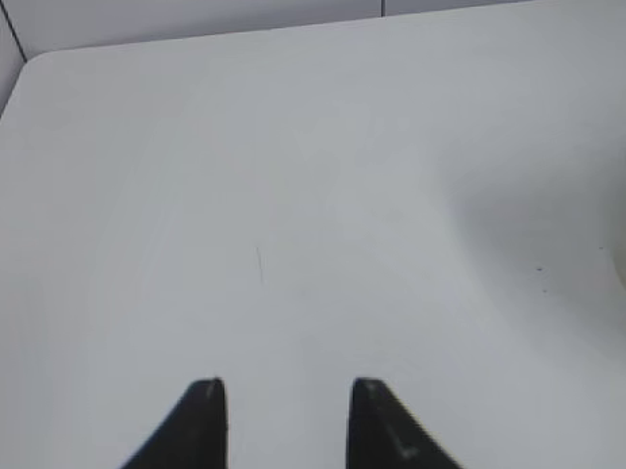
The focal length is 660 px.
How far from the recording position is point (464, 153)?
55.2cm

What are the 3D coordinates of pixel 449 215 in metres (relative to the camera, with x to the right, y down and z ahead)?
(0.101, -0.014, 0.503)

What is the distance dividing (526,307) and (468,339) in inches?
1.85

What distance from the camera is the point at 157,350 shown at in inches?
16.86

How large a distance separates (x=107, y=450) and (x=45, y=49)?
0.509 m

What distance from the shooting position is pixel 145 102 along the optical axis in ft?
2.094

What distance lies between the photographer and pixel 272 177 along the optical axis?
546 mm

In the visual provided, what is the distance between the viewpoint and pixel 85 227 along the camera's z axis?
1.695 ft

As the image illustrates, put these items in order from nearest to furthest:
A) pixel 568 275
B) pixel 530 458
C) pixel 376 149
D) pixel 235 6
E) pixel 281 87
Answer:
pixel 530 458, pixel 568 275, pixel 376 149, pixel 281 87, pixel 235 6

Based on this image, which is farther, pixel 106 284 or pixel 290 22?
pixel 290 22

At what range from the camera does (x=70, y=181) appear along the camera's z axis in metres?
0.559

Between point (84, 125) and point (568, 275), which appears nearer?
point (568, 275)

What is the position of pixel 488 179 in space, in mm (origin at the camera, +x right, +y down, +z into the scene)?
(136, -43, 529)

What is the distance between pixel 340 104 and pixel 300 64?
0.084m

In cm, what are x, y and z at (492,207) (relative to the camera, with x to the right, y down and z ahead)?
(13.3, -2.0, 50.6)

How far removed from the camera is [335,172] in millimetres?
545

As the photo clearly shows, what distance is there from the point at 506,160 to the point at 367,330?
7.97 inches

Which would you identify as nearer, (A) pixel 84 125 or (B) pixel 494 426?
(B) pixel 494 426

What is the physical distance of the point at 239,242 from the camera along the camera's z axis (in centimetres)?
49.5

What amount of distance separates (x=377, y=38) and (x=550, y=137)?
0.219 metres

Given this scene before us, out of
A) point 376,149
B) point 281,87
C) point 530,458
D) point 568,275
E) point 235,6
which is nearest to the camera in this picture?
point 530,458

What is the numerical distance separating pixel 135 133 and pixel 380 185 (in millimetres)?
234

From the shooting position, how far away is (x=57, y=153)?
0.588 metres
